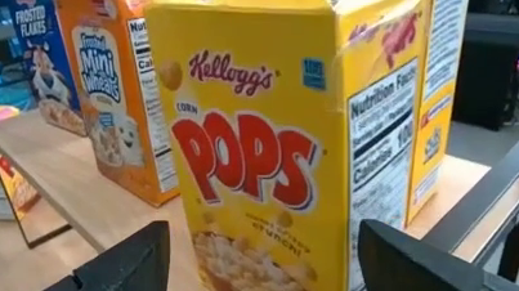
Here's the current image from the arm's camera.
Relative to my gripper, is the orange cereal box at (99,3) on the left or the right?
left
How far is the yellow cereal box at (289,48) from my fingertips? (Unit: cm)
Something like 4.8 cm.
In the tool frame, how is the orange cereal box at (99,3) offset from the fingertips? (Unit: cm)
Using the gripper's own axes, the move from the fingertips to the orange cereal box at (99,3) is 7.4 cm to the left, 5.9 cm up and 12.1 cm forward.
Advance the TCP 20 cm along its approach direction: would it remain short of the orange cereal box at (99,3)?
No
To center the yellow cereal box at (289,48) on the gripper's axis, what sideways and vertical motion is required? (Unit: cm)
It's 0.4 cm to the right and 4.7 cm up in the gripper's frame.
